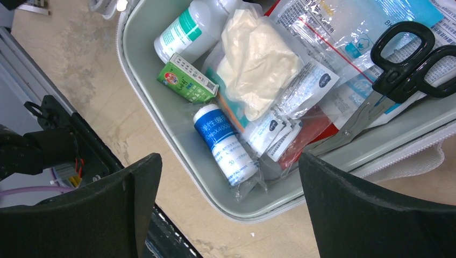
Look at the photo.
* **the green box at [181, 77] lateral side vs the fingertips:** left
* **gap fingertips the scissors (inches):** 5
